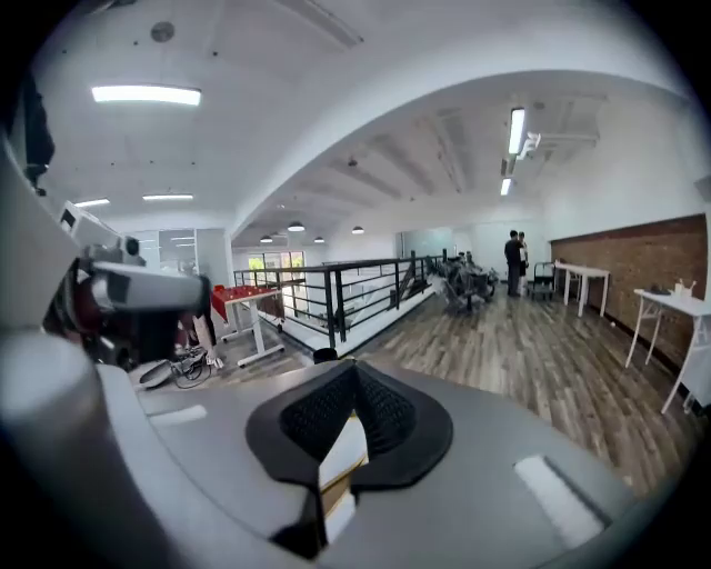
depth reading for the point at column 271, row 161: 2.2 m
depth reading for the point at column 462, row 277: 3.3 m
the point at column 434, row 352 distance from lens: 1.7 m
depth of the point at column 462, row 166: 3.5 m
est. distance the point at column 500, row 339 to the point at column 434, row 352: 0.9 m
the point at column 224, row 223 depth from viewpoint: 4.0 m
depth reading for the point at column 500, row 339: 1.6 m
